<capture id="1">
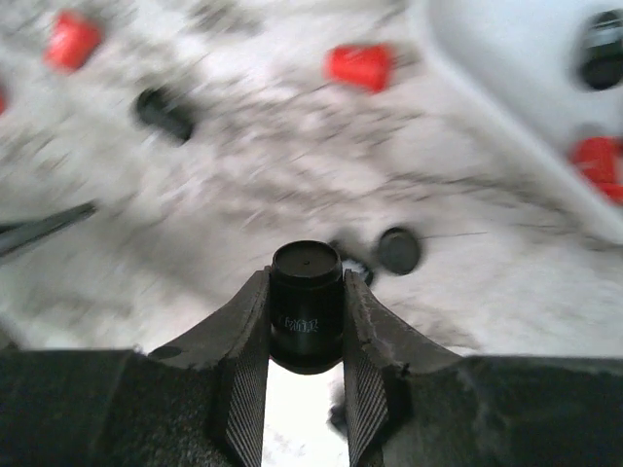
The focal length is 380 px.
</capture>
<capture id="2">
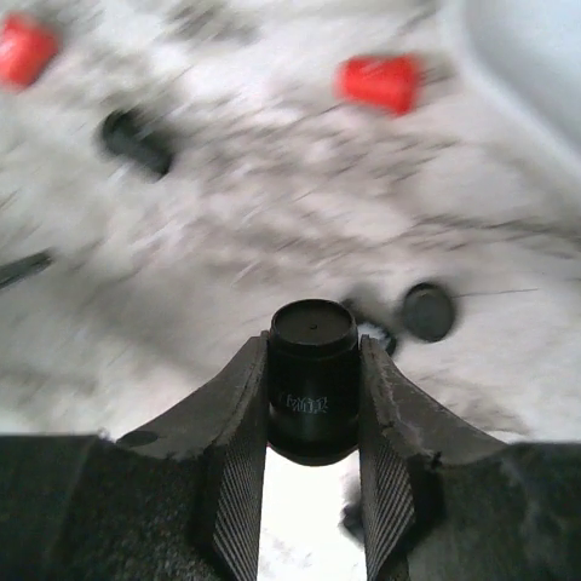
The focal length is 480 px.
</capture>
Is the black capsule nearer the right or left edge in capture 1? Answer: Left.
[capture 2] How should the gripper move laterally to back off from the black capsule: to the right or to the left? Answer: Right.
